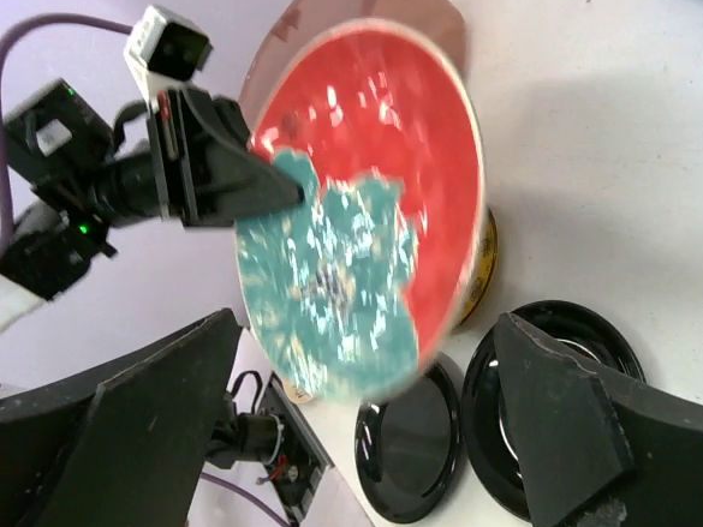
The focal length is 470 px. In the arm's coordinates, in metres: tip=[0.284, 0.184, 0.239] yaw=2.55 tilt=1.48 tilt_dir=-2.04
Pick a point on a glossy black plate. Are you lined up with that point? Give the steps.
Glossy black plate: pixel (406, 436)
Going straight down, the gripper lands at: (689, 421)
Offset right in the image ~ -0.243 m
Offset up in the image ~ 0.028 m (as if seen from straight overhead; perspective puts the point's pixel below the landing spot)
Image right, in the arm's axes = (cos(yaw), sin(yaw)) = (cos(2.55), sin(2.55)) = (-0.830, 0.558)
Image up, in the arm's axes = (-sin(yaw), cos(yaw)) = (-0.558, -0.830)
Move = offset right * image right + offset up * image up = -0.243 * (-0.830, 0.558) + 0.028 * (-0.558, -0.830) = (0.186, -0.159) m
New position = tip + move = (0.284, 0.184) + (0.186, -0.159) = (0.470, 0.025) m
Length of the move = sqrt(0.186**2 + (-0.159)**2) = 0.245 m
Lined up (within 0.02 m)? 0.245 >= 0.02, so no
